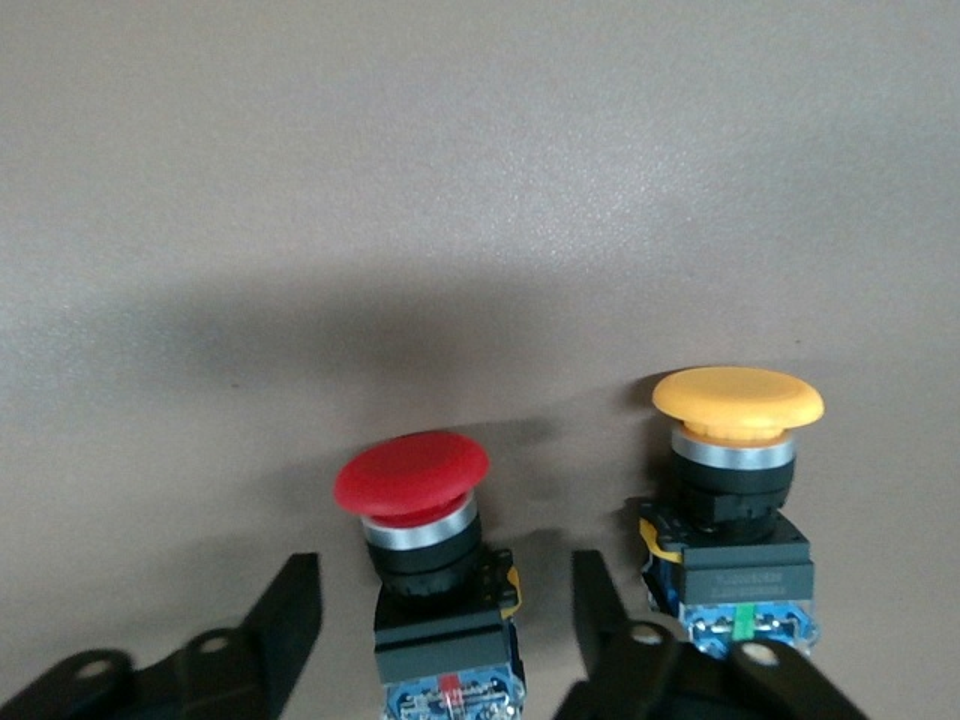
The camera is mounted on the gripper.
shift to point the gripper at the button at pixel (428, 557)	Left: 0.3 centimetres, then up: 1.5 centimetres.
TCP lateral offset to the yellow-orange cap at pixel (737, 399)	Right: 7.1 centimetres.
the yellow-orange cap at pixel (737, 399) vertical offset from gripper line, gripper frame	Up: 5.4 centimetres.
